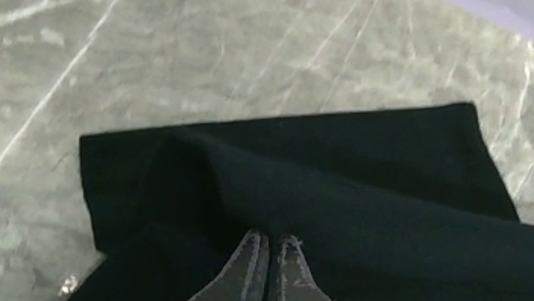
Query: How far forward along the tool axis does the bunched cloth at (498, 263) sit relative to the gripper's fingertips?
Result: 6 centimetres
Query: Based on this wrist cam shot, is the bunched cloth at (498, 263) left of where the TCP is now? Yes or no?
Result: No
